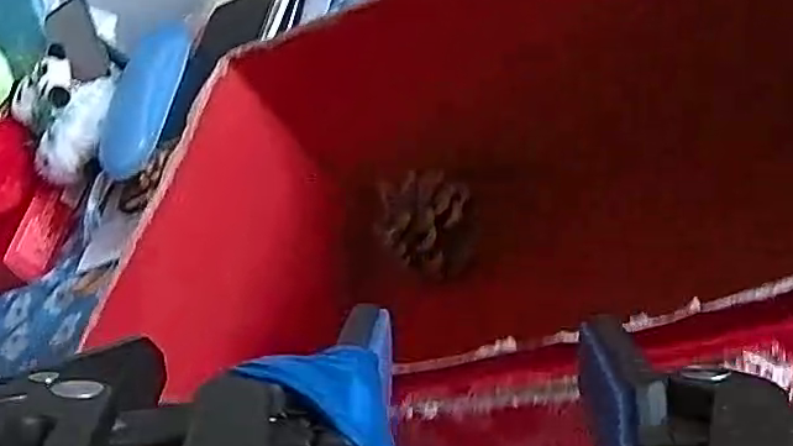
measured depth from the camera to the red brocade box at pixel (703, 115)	15.2 in
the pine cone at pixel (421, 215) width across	1.7 in
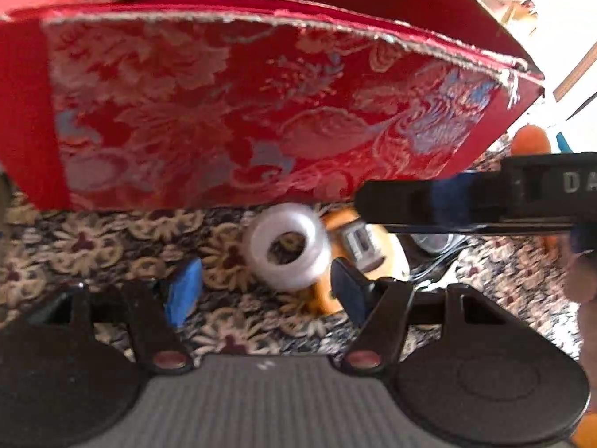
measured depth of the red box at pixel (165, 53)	3.5 in
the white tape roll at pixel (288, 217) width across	1.7 in
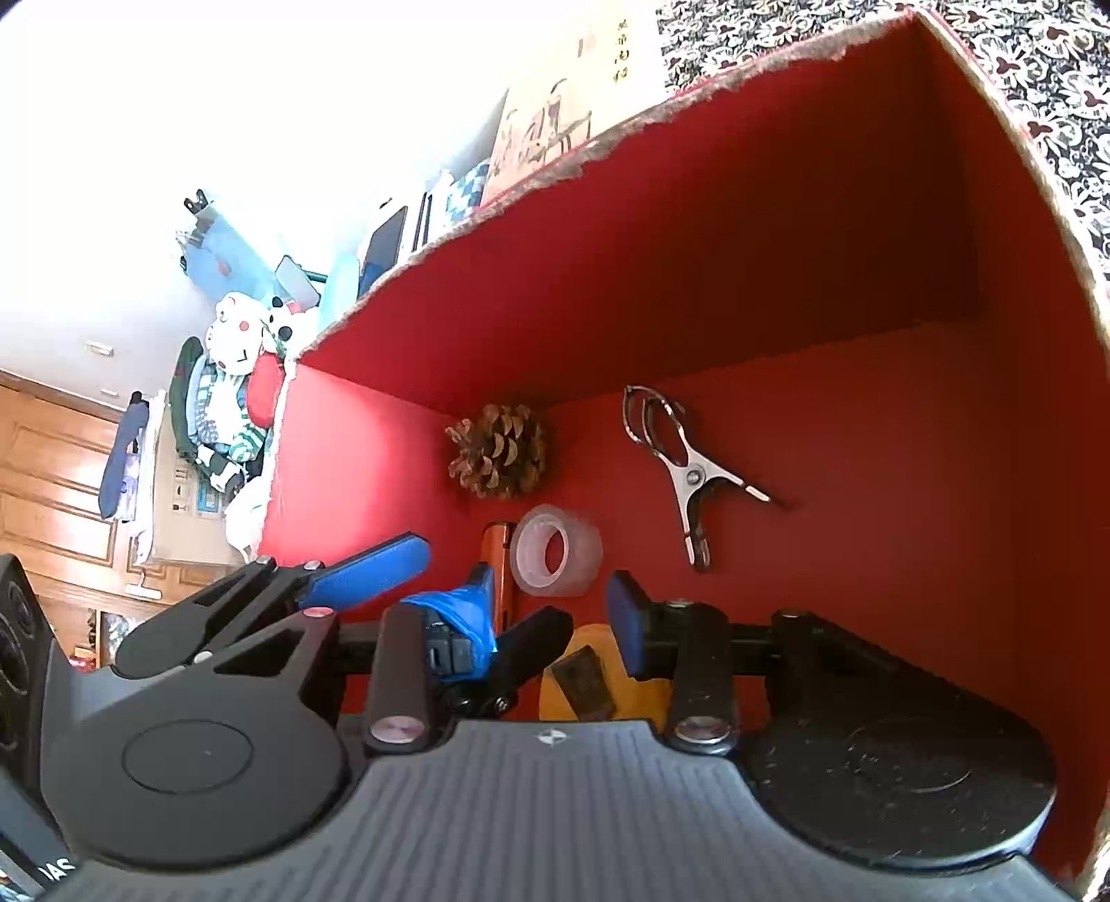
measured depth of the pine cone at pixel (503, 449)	9.7 in
